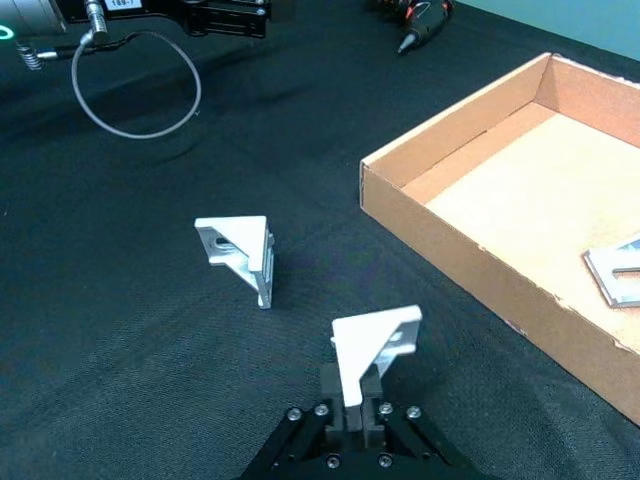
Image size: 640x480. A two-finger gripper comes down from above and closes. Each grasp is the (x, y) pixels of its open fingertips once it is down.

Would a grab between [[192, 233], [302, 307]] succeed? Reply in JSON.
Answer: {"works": true}

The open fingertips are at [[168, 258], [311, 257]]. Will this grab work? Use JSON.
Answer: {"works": true}

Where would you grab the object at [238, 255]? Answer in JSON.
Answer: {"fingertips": [[224, 282], [284, 234]]}

